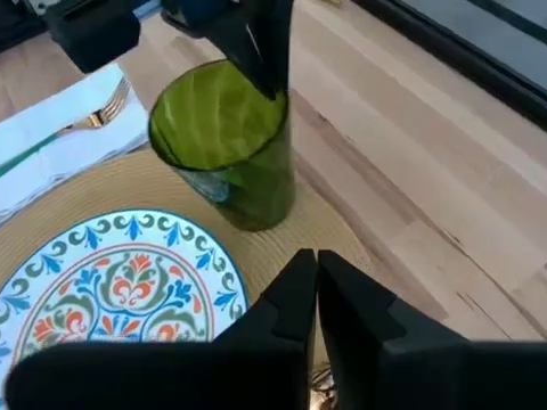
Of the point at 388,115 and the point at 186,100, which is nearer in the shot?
the point at 186,100

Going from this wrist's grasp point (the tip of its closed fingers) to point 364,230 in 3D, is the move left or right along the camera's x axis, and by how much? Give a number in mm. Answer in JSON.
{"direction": "right", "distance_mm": 60}

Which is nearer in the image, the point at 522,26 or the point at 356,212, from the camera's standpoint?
the point at 356,212

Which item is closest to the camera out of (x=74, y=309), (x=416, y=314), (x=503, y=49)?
(x=416, y=314)

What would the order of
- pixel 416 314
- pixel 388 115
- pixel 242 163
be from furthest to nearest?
1. pixel 388 115
2. pixel 242 163
3. pixel 416 314

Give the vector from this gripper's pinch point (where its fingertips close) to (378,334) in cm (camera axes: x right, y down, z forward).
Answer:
(0.3, 0.2, -4.9)

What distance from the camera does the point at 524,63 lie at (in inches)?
51.44

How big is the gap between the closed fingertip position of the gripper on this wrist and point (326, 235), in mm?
195

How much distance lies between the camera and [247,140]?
28.4cm

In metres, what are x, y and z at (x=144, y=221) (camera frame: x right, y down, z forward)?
(-0.108, 0.014, 0.315)

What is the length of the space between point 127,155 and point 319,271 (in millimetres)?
326

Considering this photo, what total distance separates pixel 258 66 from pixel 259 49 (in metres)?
0.010

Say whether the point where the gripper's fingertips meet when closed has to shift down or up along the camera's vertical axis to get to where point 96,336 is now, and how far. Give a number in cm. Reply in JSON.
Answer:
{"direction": "down", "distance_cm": 8.1}

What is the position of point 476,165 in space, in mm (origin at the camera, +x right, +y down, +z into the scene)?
(178, -34, 317)

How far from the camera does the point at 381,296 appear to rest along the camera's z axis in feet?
0.238

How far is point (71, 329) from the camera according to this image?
28.9 centimetres

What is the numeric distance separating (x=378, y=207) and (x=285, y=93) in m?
0.129

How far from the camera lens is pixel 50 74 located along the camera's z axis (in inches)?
17.93

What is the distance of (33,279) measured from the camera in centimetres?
30.5

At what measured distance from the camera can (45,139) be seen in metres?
0.387

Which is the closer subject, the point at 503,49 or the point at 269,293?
the point at 269,293

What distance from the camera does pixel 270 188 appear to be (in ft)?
0.855

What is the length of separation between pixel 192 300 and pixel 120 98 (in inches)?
9.36

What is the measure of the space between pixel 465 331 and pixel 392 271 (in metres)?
0.064

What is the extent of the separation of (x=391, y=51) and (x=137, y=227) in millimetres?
316

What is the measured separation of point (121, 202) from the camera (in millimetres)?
343

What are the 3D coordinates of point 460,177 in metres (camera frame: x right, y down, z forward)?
(0.162, -0.024, 0.314)
